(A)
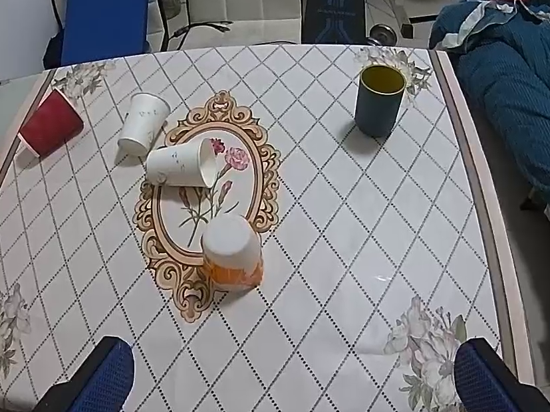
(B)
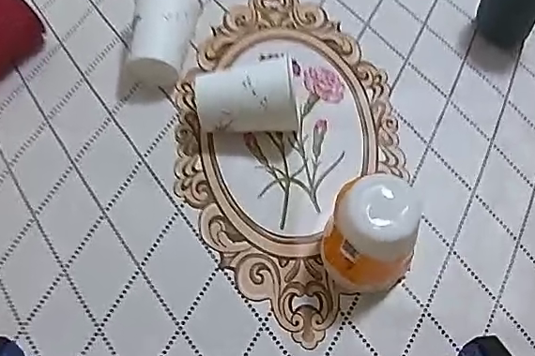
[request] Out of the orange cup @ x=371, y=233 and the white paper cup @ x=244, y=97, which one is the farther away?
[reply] The white paper cup.
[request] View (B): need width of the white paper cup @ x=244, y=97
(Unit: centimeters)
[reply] ~6.1 cm.
